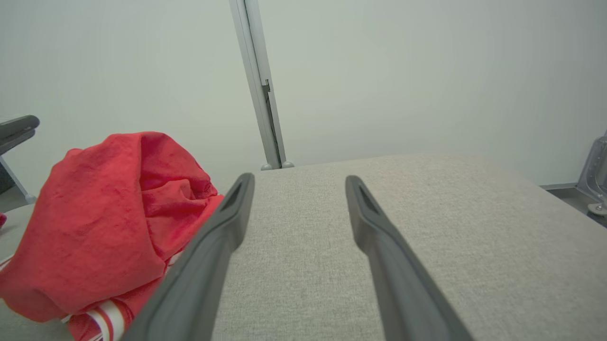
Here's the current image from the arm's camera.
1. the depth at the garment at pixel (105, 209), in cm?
17.4 centimetres.
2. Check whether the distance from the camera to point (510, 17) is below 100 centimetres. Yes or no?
Yes.
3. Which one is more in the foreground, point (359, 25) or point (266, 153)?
Point (359, 25).
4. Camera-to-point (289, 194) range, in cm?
34.8 centimetres.
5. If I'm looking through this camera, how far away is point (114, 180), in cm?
18.3 centimetres.
